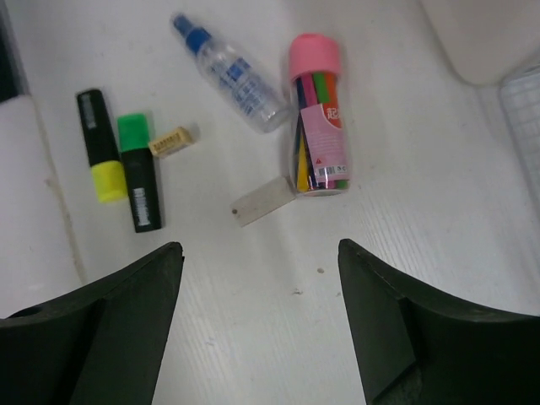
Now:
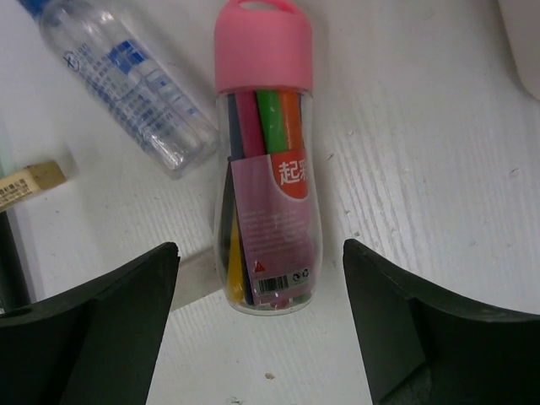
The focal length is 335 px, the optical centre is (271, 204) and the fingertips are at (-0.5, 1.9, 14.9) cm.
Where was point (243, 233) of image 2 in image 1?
[309, 143]
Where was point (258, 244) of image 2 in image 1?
[317, 149]
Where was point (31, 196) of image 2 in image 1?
[175, 149]
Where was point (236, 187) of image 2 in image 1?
[304, 121]
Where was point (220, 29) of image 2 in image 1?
[292, 48]
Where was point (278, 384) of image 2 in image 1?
[326, 278]
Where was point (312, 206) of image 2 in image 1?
[345, 135]
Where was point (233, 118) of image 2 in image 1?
[300, 89]
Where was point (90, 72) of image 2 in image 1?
[223, 73]
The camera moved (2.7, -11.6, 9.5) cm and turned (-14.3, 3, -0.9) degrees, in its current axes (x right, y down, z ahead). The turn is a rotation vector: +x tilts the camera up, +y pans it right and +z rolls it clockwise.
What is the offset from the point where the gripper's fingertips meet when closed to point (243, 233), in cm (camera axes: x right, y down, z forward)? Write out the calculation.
In image 1: (309, 143)
Lens distortion: small
Corrected for the turn = (309, 143) rotated by (14.3, -3, 0.9) degrees = (295, 52)
Shift in y = 52 - 233 = -181 px
Pixels from centre = 52 - 204 = -152 px
Depth = (focal length * move down - pixels from centre * move ahead) / shift = (335 * (-11.6) - (-152) * 9.5) / (-181) = (-3886 - (-1444)) / (-181) = -2442 / (-181) = 13.5 cm
Right of the camera = (x - centre x) * depth / focal length = (243 - 271) * 13.5 / 335 = -1.1 cm
Down from the camera = (y - centre y) * depth / focal length = (233 - 204) * 13.5 / 335 = 1.2 cm
From the fingertips = (right, down, depth) - fingertips = (-1.1, 1.2, 13.5) - (-0.5, 1.9, 14.9) = (-0.6, -0.7, -1.4) cm
Between the fingers? maybe
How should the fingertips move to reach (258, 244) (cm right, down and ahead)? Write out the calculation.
In image 1: (317, 149)
Lens distortion: small
Corrected for the turn = (317, 149) rotated by (14.3, -3, 0.9) degrees = (304, 59)
Shift in y = 59 - 244 = -185 px
Pixels from centre = 59 - 204 = -145 px
Depth = (focal length * move down - pixels from centre * move ahead) / shift = (335 * (-11.6) - (-145) * 9.5) / (-185) = (-3886 - (-1377.5)) / (-185) = -2508.5 / (-185) = 13.6 cm
Right of the camera = (x - centre x) * depth / focal length = (258 - 271) * 13.6 / 335 = -0.5 cm
Down from the camera = (y - centre y) * depth / focal length = (244 - 204) * 13.6 / 335 = 1.6 cm
From the fingertips = (right, down, depth) - fingertips = (-0.5, 1.6, 13.6) - (-0.5, 1.9, 14.9) = (0.0, -0.3, -1.3) cm
Between the fingers? maybe
